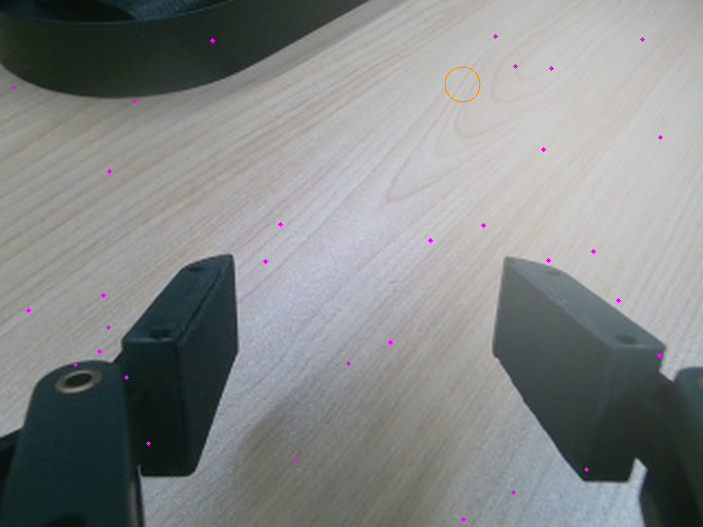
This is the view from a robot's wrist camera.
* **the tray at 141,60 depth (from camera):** 178 mm
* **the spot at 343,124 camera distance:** 187 mm
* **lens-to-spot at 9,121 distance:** 176 mm
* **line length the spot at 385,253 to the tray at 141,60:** 121 mm
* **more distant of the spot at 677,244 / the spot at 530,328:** the spot at 677,244
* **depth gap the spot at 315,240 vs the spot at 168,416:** 85 mm
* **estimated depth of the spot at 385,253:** 151 mm
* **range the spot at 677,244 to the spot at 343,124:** 122 mm
